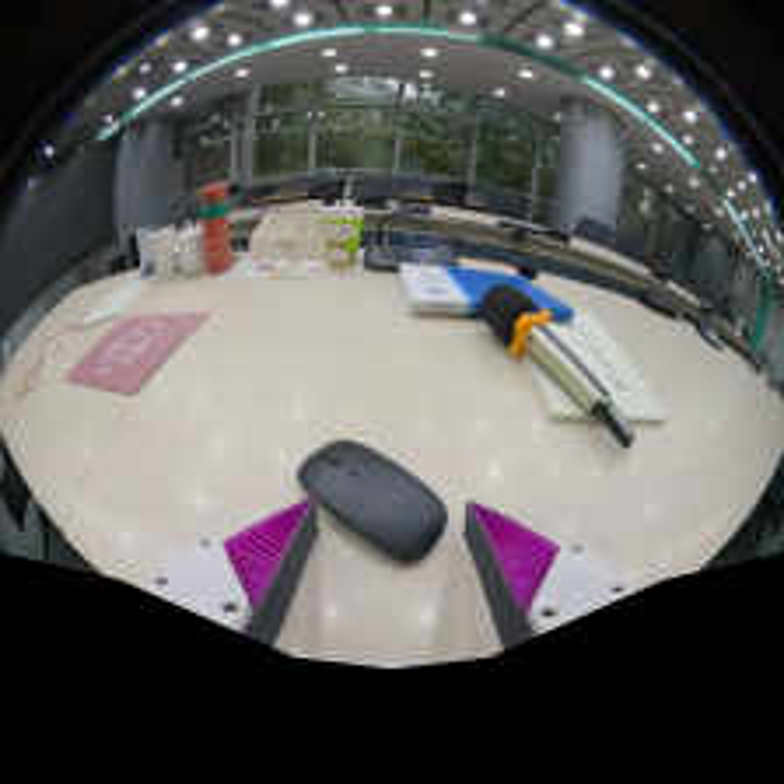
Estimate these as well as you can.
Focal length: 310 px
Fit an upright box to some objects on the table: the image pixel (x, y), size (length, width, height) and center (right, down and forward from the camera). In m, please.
- black computer mouse: [362, 484], [0.104, 0.051, 0.025], [-0.014, 0.073, 0.200] m

